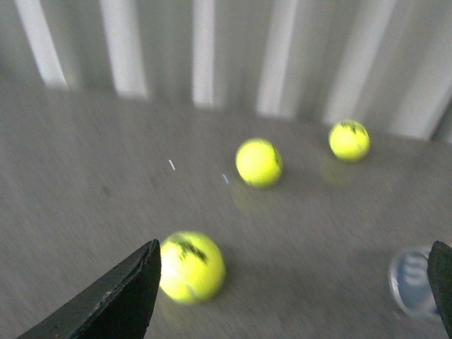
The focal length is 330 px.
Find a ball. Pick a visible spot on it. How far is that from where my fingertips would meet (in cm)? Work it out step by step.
Where the fingertips would meet: at (290, 254), depth ≈ 10.2 cm
Ball: at (193, 268), depth ≈ 30.5 cm
Forward = object depth - fingertip depth = 30.5 - 10.2 = 20.3 cm
Right of the fingertips ≈ -7.3 cm
Down from the fingertips ≈ 5.6 cm
Distance = √(forward² + right² + down²) = √(20.3² + (-7.3)² + 5.6²) = 22.3 cm
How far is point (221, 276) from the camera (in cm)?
33.2
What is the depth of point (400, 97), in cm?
66.4
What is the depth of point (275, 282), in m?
0.38
